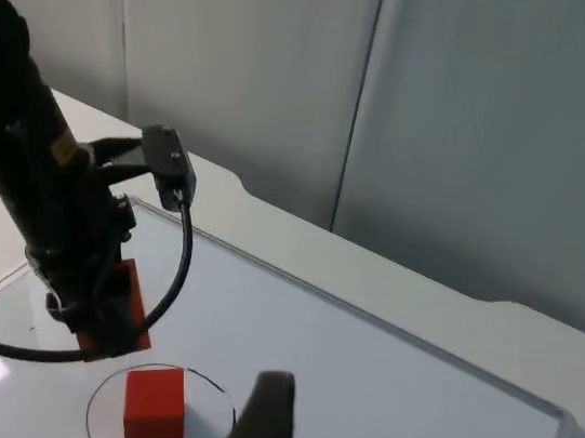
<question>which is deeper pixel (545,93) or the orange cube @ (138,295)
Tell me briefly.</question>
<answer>Pixel (545,93) is deeper.</answer>
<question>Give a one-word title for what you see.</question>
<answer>Blocks</answer>
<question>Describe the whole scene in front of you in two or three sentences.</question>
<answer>My black gripper is at the left, with an orange-red block at its fingers, above a pale tabletop. Below it, a bright red block sits within a thin dark circle on the white surface. Plain grey panels stand behind the table, and a blurry dark shape shows at the bottom edge.</answer>
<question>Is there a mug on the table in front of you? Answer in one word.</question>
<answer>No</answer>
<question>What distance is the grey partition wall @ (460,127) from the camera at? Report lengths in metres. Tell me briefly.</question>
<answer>It's about 0.77 metres away.</answer>
